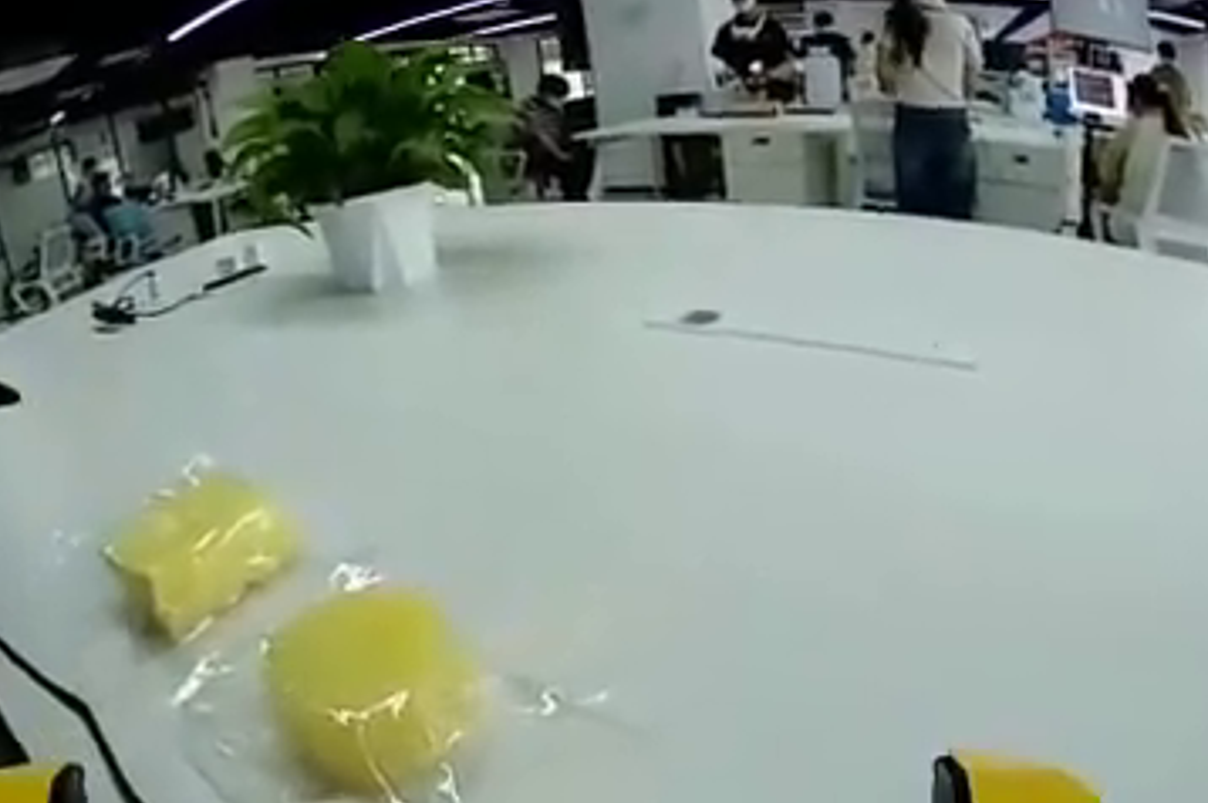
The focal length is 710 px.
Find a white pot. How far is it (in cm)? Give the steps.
Location: (382, 237)
Edge pixels: (330, 253), (432, 231)
Apparent size = √((432 − 330)² + (253 − 231)²) = 104 px
Real size ≈ 13.5 cm
Depth = focal length × real size ÷ apparent size = 710 × 13.5 ÷ 104 = 92.2 cm
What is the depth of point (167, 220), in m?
5.354
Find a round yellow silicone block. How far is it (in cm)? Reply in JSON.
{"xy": [376, 683], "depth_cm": 23.6}
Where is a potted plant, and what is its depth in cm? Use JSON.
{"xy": [359, 150], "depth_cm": 76.4}
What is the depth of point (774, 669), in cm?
26.3
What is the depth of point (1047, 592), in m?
0.257
